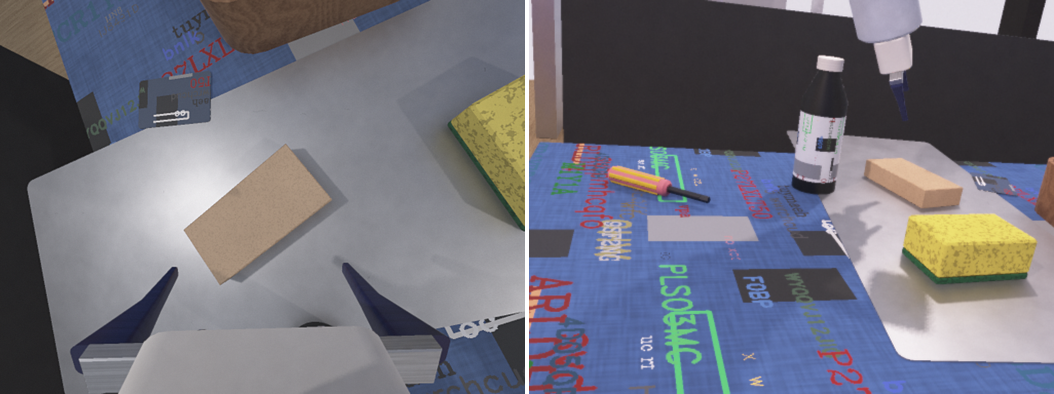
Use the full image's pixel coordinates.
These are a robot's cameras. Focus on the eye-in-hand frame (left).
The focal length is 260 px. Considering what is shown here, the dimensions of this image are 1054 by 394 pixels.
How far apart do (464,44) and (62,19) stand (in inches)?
17.39

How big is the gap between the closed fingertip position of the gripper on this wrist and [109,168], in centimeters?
24.8

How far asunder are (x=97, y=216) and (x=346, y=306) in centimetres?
27.7

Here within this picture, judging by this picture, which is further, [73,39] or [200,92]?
[73,39]

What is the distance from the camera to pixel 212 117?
10.61 inches

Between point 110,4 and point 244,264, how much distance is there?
342 mm

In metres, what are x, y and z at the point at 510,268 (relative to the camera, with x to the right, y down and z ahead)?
(0.187, 0.054, 0.199)

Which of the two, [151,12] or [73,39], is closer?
[151,12]

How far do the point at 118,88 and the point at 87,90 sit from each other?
0.044 meters

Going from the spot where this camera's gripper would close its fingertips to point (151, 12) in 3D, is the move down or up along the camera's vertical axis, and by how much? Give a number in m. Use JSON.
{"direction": "up", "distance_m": 0.243}

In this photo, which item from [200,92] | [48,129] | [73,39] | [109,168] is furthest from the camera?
[48,129]

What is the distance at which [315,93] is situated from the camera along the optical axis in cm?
24.5

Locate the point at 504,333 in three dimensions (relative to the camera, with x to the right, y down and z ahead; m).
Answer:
(0.182, 0.103, 0.199)

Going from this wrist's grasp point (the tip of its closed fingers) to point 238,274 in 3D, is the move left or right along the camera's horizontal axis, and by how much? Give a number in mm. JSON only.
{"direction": "left", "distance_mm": 22}

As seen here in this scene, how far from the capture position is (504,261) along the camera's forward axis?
7.90 inches

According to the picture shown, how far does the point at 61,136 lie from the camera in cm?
73.6

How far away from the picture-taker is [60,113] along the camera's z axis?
77.0 cm

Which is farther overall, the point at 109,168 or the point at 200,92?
the point at 109,168

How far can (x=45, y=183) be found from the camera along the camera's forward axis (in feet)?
1.050

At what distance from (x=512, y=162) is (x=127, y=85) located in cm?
35.6

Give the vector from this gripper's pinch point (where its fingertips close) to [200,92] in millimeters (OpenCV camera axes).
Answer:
(-62, -144, 142)

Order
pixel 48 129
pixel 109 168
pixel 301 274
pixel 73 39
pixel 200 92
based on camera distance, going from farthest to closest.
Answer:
pixel 48 129, pixel 73 39, pixel 109 168, pixel 200 92, pixel 301 274

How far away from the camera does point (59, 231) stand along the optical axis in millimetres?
310

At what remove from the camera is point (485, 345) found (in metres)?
0.202

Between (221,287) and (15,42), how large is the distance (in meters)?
1.906

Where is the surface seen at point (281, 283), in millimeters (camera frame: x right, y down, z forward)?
(17, 78, 242)

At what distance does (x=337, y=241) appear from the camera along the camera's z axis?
0.232m
